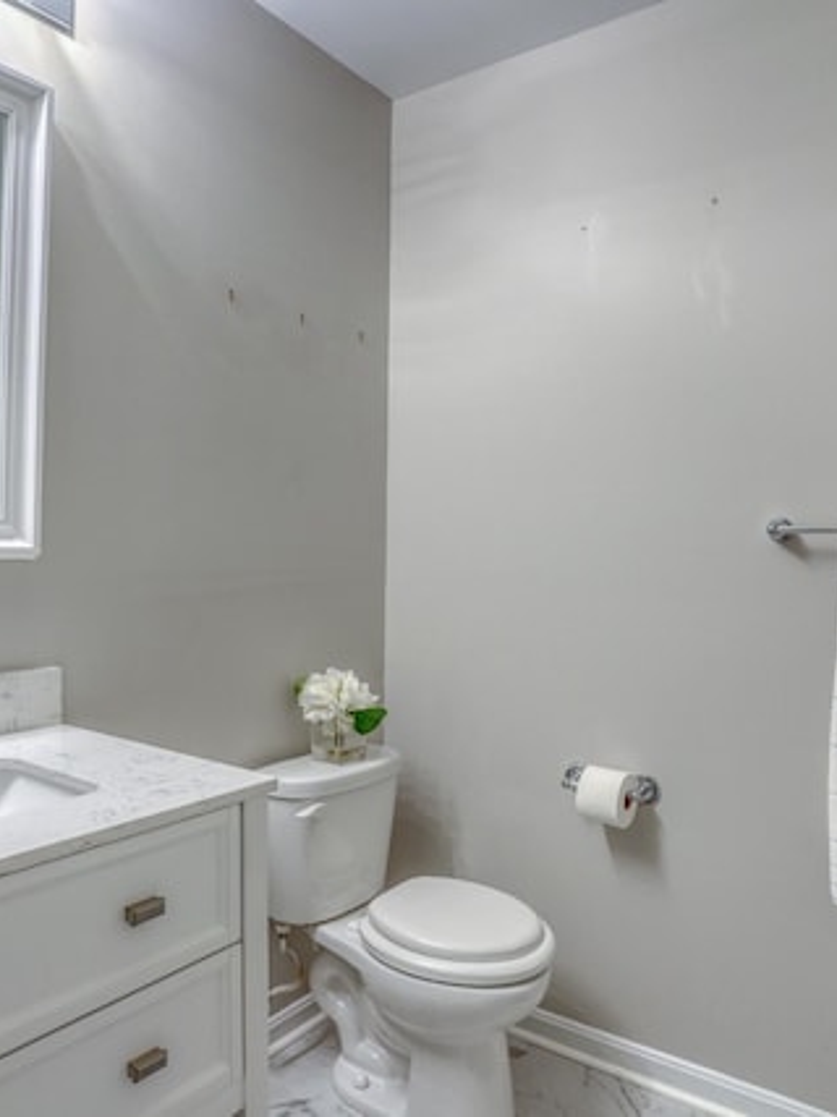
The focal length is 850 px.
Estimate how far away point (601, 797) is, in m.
1.88
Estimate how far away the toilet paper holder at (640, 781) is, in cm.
189.7
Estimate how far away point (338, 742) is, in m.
1.98
